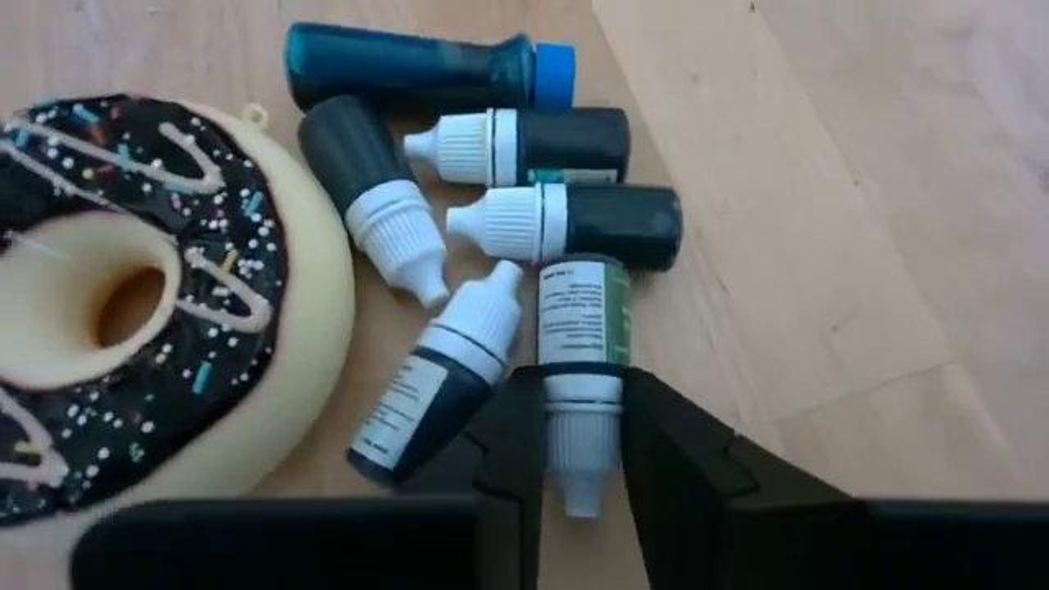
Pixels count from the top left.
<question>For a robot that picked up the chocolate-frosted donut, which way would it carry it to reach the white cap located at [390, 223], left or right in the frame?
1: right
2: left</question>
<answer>1</answer>
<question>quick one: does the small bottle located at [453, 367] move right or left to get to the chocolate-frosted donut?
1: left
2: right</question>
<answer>1</answer>
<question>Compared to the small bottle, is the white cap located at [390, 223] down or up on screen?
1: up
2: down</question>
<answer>1</answer>
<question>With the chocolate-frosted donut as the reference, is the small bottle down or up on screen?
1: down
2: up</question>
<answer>1</answer>
